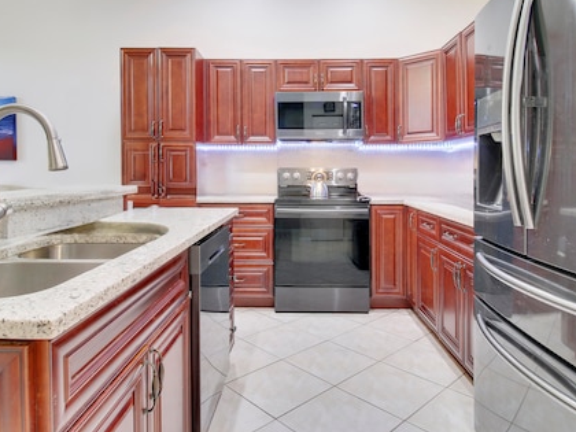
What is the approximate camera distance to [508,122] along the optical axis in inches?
43.1

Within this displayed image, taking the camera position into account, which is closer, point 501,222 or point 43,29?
point 501,222

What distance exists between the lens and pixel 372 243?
3174 millimetres

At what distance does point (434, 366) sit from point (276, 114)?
2246mm

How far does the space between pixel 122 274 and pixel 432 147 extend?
3343mm

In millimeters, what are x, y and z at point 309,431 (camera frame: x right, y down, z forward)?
(96, 951, 1785)

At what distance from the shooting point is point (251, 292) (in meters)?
3.25

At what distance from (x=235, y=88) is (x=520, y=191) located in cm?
275

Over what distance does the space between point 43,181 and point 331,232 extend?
9.83ft

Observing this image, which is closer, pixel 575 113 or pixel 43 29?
pixel 575 113

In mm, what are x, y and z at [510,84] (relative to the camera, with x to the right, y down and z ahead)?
(649, -385, 1087)

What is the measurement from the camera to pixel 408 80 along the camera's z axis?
3.25 meters

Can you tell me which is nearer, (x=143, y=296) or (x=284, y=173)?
(x=143, y=296)

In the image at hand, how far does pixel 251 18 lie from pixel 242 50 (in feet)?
1.06

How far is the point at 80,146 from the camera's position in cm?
379

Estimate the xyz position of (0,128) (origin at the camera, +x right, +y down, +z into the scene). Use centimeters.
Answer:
(-287, -88, 377)

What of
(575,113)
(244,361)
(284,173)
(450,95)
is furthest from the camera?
(284,173)

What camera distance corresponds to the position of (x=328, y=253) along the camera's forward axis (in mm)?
3127

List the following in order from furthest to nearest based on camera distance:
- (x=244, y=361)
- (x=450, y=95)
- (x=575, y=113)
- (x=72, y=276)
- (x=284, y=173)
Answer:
(x=284, y=173)
(x=450, y=95)
(x=244, y=361)
(x=72, y=276)
(x=575, y=113)

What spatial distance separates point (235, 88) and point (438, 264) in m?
2.22

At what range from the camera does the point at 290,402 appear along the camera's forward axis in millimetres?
1992

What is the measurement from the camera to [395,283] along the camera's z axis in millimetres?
3198

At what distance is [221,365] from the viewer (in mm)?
1918
